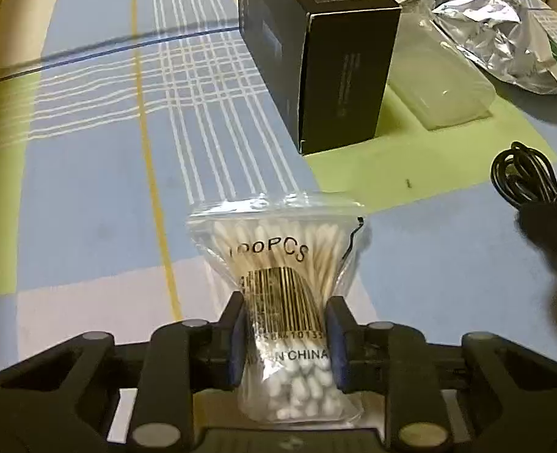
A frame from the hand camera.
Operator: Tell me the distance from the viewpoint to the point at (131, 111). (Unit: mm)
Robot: 243 millimetres
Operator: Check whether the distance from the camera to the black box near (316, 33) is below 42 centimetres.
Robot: yes
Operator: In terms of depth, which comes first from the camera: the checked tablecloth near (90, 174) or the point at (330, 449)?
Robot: the point at (330, 449)
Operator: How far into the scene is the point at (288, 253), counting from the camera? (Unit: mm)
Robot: 156 millimetres
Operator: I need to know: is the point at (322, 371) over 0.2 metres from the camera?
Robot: no
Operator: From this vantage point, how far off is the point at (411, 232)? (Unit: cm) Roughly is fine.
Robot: 20 centimetres
